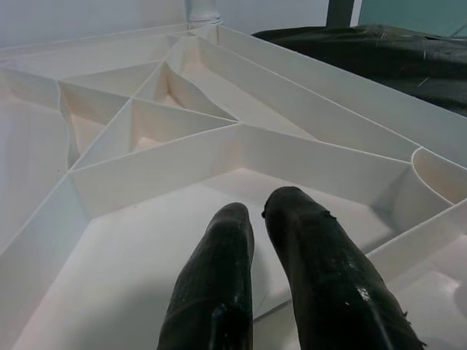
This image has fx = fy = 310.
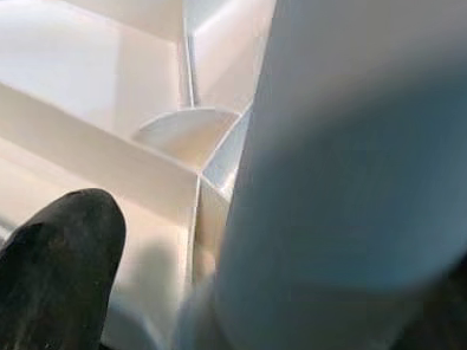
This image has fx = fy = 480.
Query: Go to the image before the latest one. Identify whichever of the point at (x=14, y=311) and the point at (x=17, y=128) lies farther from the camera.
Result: point at (x=17, y=128)
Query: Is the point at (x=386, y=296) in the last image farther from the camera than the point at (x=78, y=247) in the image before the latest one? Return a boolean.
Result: False
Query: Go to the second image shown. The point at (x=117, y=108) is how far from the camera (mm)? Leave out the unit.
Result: 194
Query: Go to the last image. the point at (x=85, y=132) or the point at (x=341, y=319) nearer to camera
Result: point at (x=341, y=319)
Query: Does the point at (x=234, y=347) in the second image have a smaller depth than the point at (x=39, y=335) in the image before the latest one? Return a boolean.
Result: True
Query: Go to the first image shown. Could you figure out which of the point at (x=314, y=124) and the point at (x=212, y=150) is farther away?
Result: point at (x=314, y=124)
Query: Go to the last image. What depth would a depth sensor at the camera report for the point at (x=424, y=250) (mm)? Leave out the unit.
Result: 71
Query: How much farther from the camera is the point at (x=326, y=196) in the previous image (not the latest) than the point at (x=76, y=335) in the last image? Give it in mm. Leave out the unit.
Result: 104
